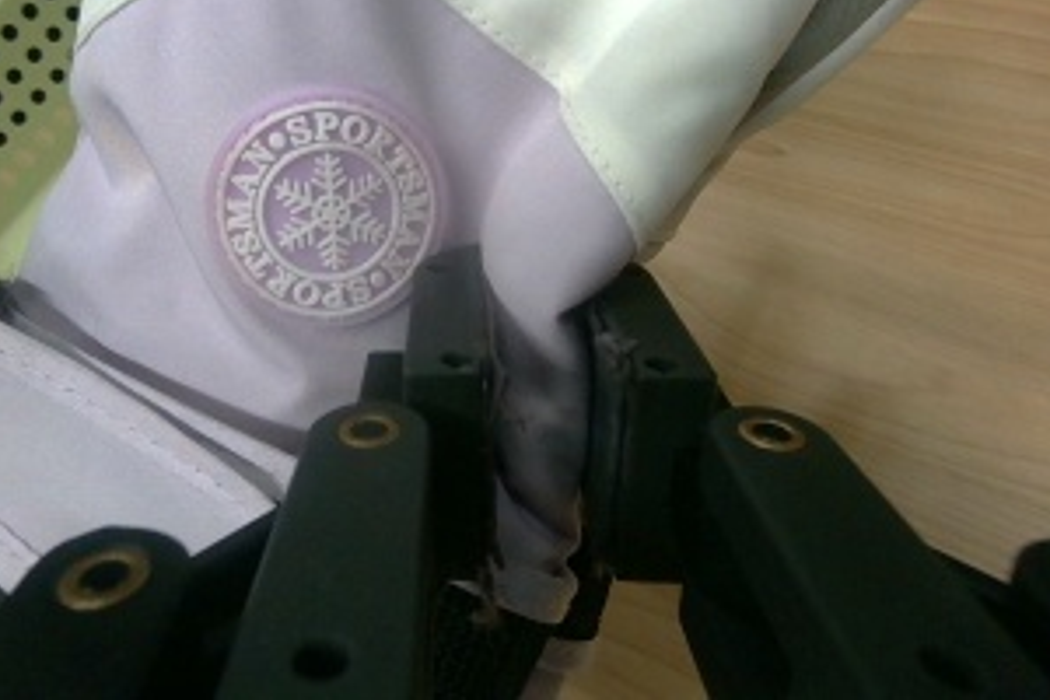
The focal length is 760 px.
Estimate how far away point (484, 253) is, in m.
0.097
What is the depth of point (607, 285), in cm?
9.4
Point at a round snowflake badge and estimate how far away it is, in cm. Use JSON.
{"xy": [327, 208], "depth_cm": 9.2}
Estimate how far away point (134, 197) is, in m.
0.097
